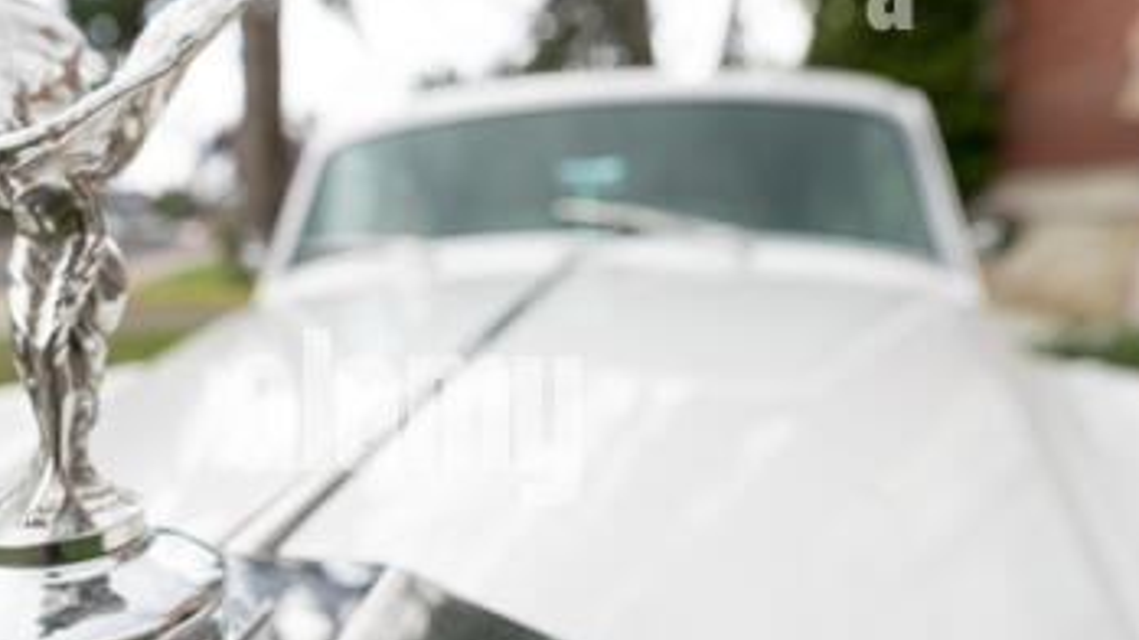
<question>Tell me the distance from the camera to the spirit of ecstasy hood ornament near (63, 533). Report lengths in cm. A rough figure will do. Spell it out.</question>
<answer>twenty-four centimetres</answer>
